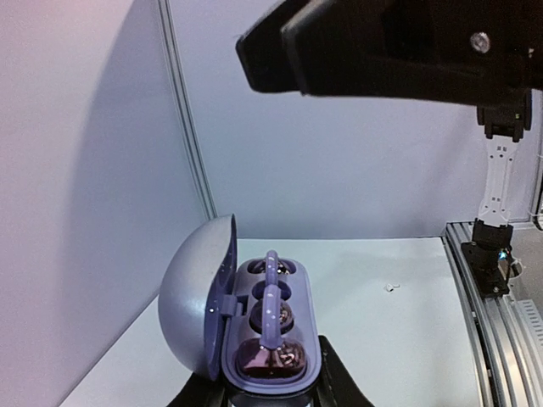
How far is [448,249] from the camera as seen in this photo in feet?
2.06

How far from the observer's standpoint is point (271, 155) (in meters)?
0.81

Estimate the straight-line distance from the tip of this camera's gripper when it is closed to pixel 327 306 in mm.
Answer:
504

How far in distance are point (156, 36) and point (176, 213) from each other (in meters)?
0.52

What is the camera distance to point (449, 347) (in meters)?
0.38

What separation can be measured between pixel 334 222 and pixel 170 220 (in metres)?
0.47

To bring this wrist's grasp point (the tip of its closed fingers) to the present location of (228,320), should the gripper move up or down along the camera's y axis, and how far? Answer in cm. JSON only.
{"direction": "up", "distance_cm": 1.8}

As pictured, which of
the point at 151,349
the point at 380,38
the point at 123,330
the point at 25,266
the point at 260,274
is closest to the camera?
the point at 380,38

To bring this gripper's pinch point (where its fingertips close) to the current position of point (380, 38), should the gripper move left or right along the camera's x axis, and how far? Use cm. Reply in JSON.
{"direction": "right", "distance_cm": 2.2}

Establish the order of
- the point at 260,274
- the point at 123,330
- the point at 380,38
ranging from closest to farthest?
the point at 380,38 → the point at 260,274 → the point at 123,330

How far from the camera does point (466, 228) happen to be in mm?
677

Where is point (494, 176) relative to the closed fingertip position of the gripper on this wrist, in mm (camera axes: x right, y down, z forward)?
(387, -92, 300)

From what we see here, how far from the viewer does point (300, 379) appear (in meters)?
0.06

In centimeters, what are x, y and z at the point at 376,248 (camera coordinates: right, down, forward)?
(27.5, 12.8, 70.3)

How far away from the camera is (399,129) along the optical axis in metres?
0.67

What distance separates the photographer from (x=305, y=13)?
47mm

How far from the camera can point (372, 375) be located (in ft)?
1.25

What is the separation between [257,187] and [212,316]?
800 mm

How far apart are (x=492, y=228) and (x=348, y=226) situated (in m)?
0.43

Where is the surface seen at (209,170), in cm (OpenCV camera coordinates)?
(-18.7, -9.0, 89.3)

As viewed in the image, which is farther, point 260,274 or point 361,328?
point 361,328

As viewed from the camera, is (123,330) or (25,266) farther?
(123,330)

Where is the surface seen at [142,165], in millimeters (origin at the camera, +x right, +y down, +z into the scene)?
(-314, -83, 667)

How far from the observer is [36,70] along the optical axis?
1.225ft

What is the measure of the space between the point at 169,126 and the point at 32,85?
0.42 m

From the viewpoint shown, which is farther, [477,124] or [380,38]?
[477,124]

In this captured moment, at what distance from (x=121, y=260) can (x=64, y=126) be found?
316 millimetres
